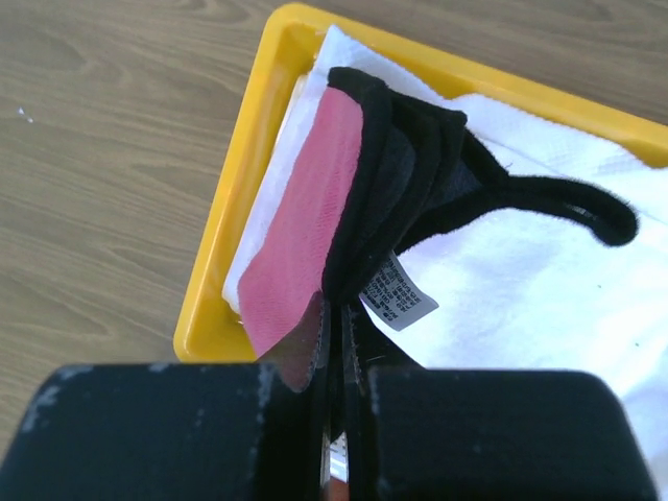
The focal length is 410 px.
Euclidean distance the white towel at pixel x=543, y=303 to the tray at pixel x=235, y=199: 0.225 m
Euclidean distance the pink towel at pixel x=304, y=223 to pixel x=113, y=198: 0.245 m
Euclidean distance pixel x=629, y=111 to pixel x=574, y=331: 0.168 m
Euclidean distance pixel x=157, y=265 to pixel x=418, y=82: 0.254 m
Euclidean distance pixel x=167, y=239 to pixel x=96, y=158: 0.090 m
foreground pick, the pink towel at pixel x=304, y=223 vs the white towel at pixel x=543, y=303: the pink towel
